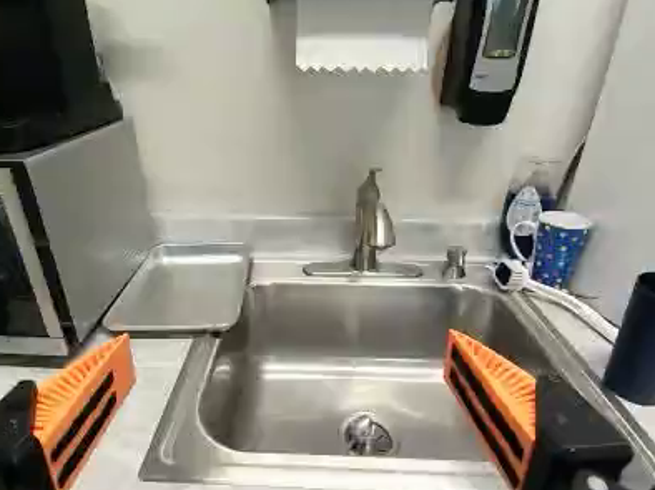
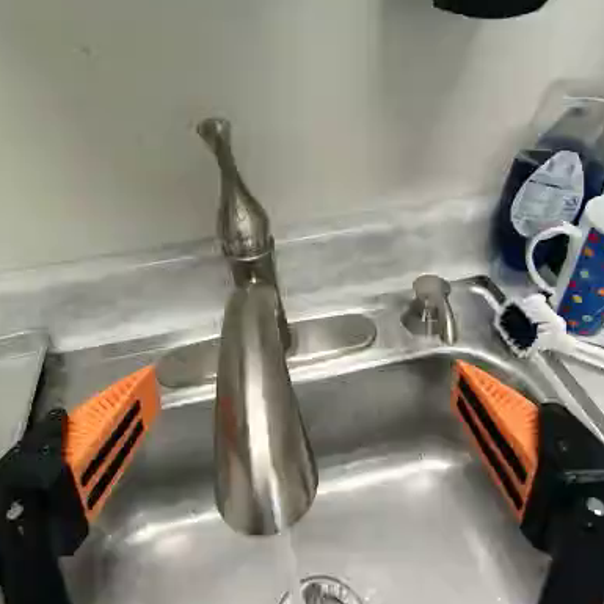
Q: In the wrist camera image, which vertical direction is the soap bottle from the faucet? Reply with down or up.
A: up
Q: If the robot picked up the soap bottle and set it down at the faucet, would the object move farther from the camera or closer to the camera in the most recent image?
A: closer
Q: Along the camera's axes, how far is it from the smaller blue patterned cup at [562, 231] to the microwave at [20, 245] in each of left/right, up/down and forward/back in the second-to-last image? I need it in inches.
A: 33.5 left, 1.1 down, 8.8 back
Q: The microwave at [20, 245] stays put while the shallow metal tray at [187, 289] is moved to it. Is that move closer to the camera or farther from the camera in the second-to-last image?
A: closer
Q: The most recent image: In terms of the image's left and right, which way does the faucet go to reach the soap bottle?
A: right
